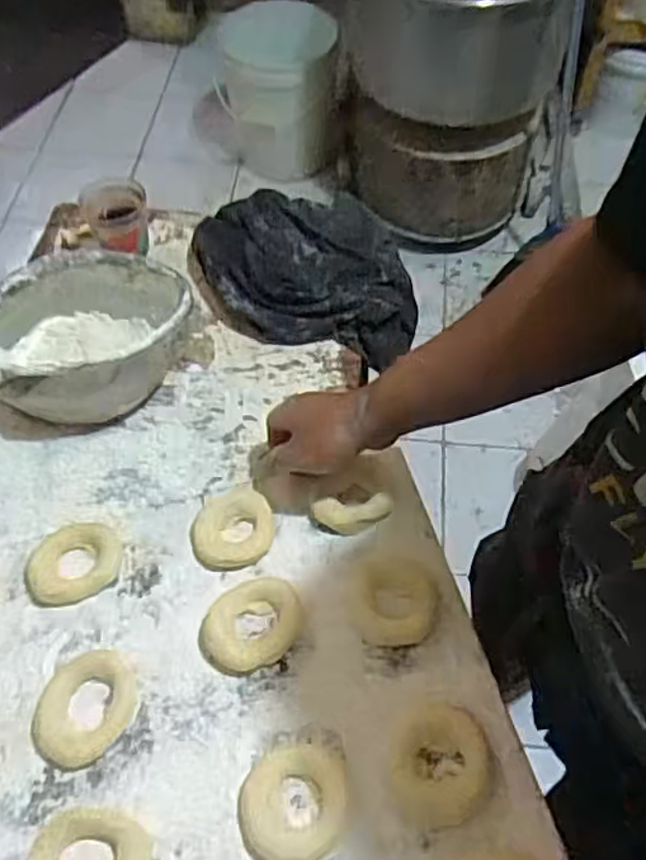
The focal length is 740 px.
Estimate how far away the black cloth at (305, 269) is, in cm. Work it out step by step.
Endpoints: (202, 281), (411, 281)
Physical size ≈ 22.4 cm
Size in the image = 411 − 202 = 209 px
Depth = focal length × physical size / size in the image = 740 × 22.4 / 209 = 79.3 cm
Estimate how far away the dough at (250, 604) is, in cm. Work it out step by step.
Endpoints: (200, 626), (301, 626)
Physical size ≈ 7.8 cm
Size in the image = 301 − 200 = 101 px
Depth = focal length × physical size / size in the image = 740 × 7.8 / 101 = 57.1 cm
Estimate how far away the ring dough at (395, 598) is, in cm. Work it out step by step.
Endpoints: (395, 558), (395, 649)
Physical size ≈ 7.0 cm
Size in the image = 649 − 558 = 91 px
Depth = focal length × physical size / size in the image = 740 × 7.0 / 91 = 56.9 cm
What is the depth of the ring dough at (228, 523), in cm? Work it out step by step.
Endpoints: (190, 528), (276, 528)
Physical size ≈ 7.2 cm
Size in the image = 276 − 190 = 86 px
Depth = focal length × physical size / size in the image = 740 × 7.2 / 86 = 62.0 cm
